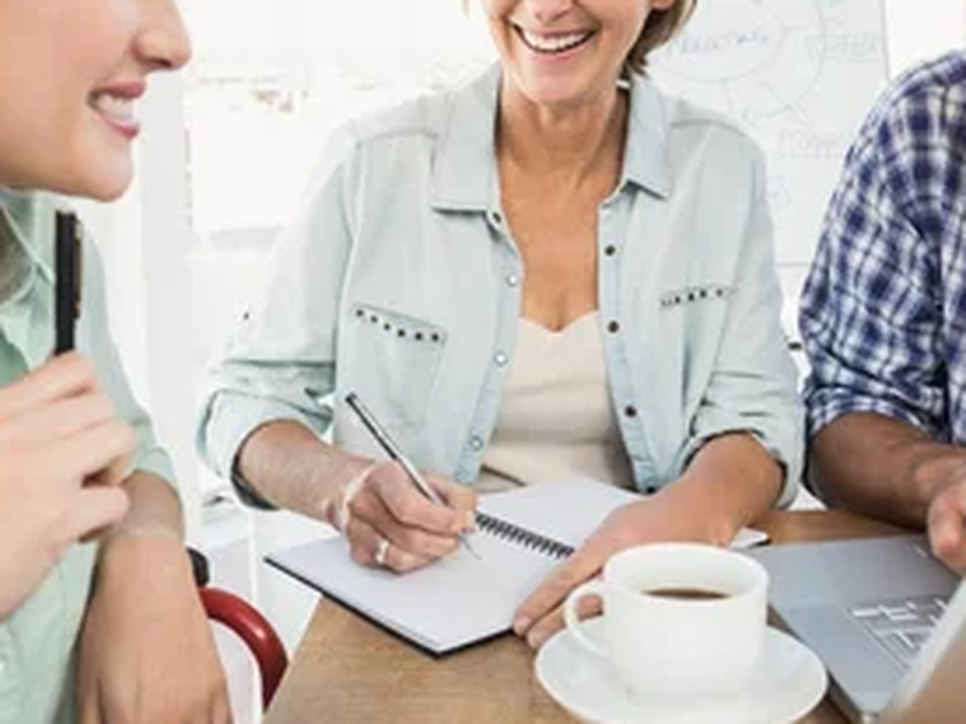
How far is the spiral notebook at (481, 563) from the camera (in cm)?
92.0
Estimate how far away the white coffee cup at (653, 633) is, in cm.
67.9
